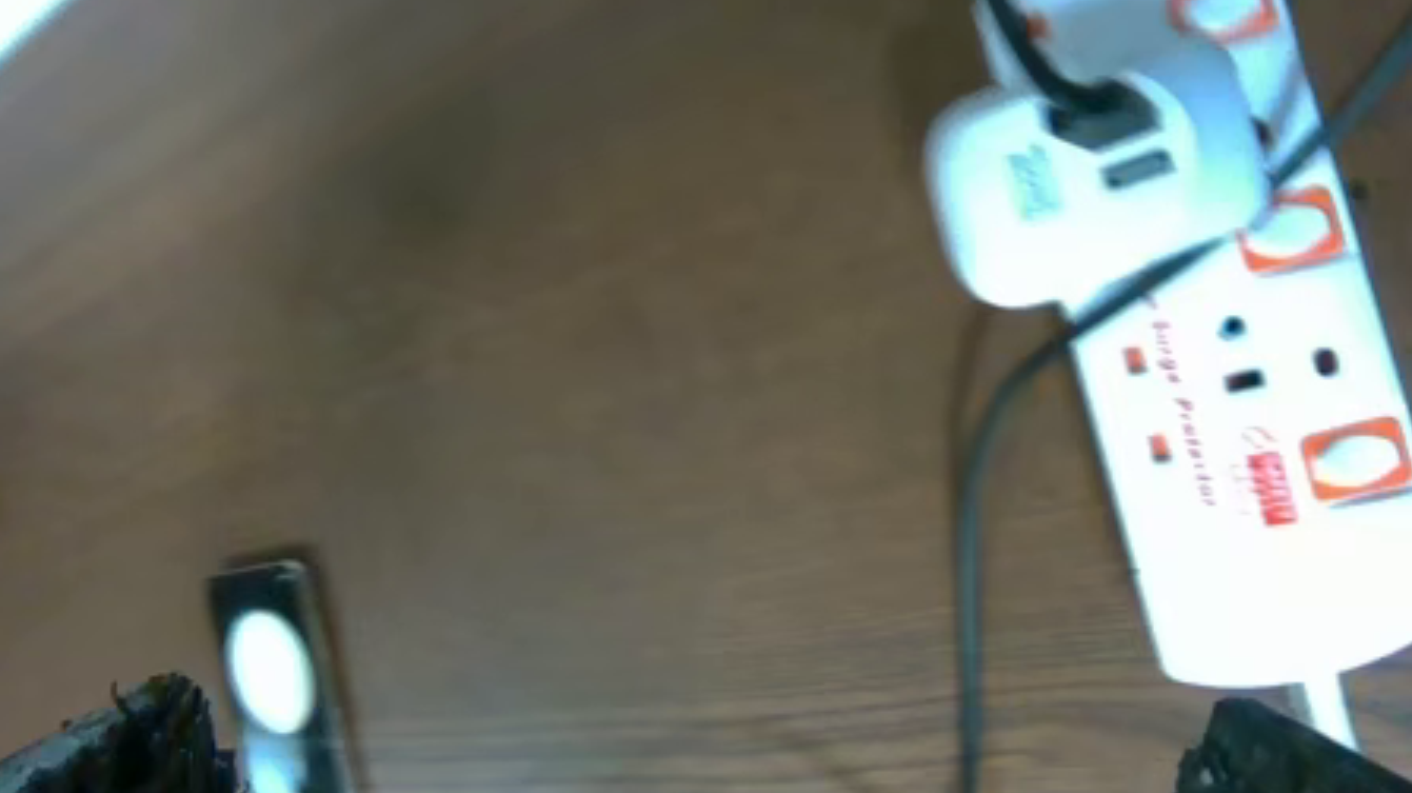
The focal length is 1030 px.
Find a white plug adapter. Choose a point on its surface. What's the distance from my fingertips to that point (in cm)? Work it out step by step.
Where the fingertips would meet: pixel (711, 739), depth ~ 9.5 cm
White plug adapter: pixel (1085, 194), depth ~ 22.5 cm
Ahead = object depth - fingertip depth = 22.5 - 9.5 = 13.0 cm
Right of the fingertips ~ 8.2 cm
Down from the fingertips ~ -7.2 cm
Distance = sqrt(ahead**2 + right**2 + down**2) = sqrt(13.0**2 + 8.2**2 + (-7.2)**2) = 17.0 cm
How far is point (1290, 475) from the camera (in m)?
0.24
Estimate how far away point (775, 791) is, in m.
0.34
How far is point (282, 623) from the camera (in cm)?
45.4
